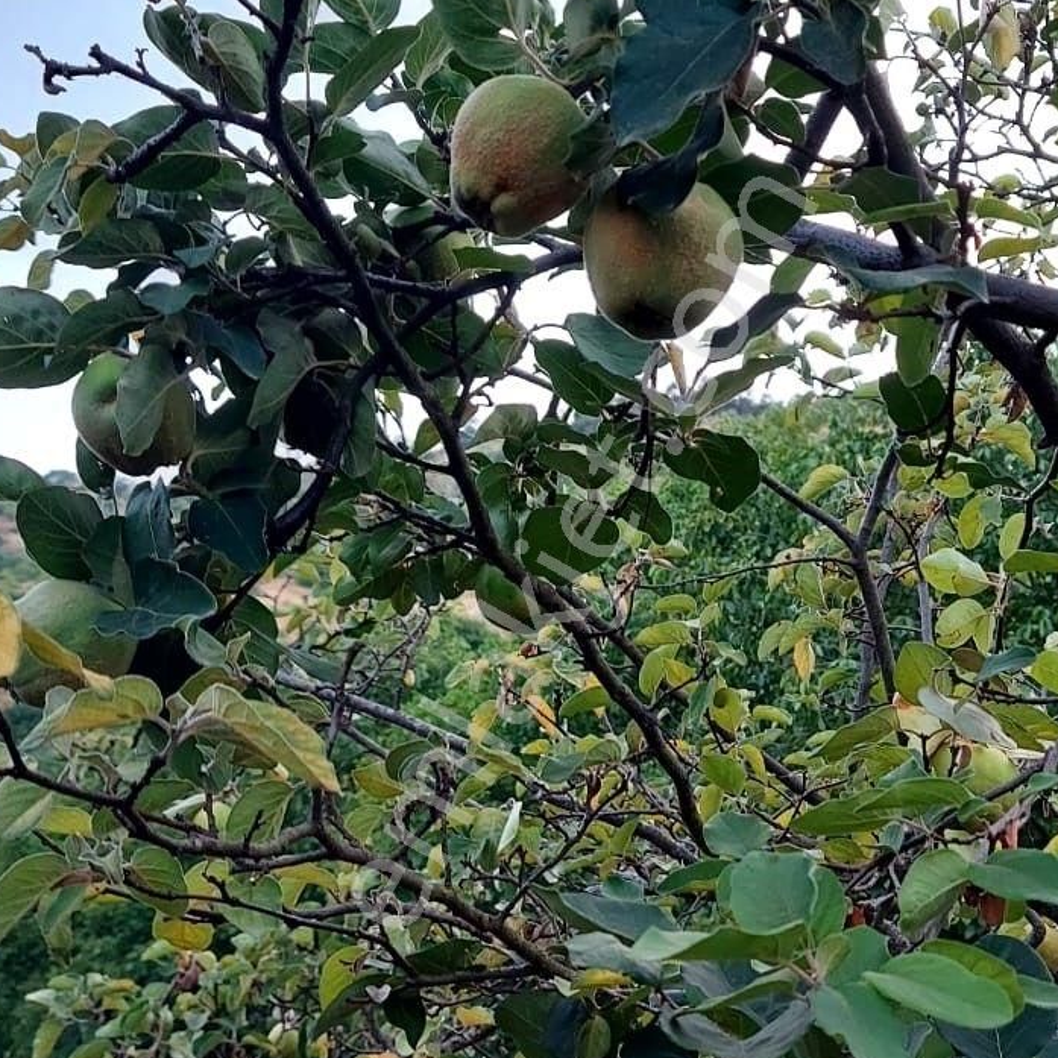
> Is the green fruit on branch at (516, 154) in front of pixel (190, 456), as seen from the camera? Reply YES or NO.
YES
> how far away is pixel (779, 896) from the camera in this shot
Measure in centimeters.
66.1
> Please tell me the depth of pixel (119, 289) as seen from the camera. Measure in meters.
0.979
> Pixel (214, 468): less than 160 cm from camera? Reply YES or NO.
YES
